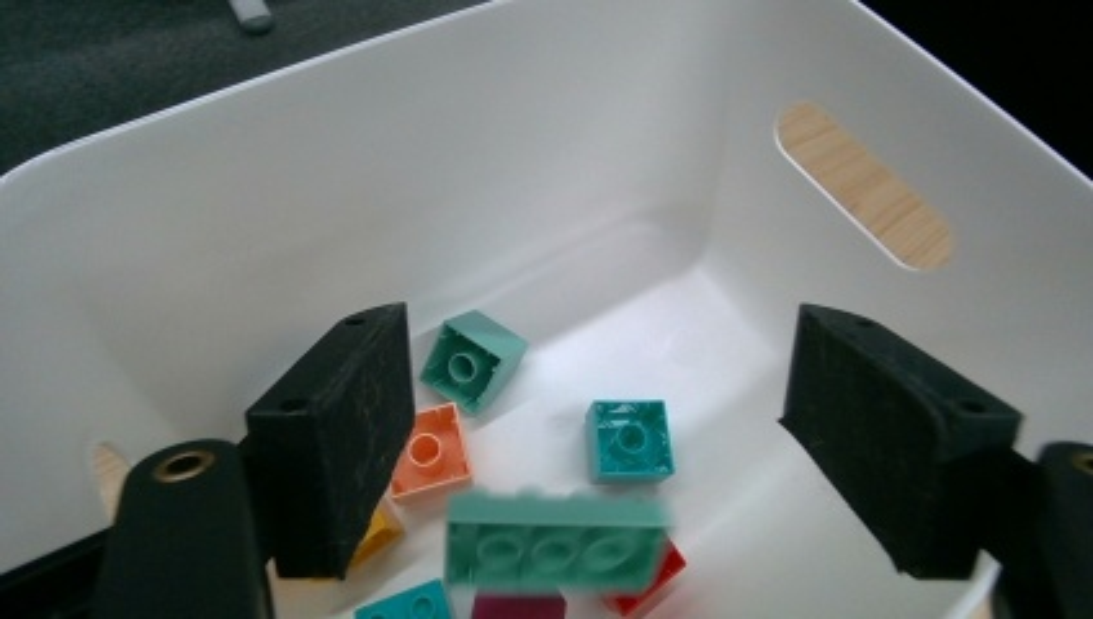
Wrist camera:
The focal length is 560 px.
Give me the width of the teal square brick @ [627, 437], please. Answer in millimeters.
Close to 33 mm.
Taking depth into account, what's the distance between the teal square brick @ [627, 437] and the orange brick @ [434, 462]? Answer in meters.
Straight line: 0.080 m.
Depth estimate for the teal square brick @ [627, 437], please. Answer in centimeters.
The camera is 23.5 cm from the teal square brick @ [627, 437].
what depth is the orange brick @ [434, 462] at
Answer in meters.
Maybe 0.213 m.
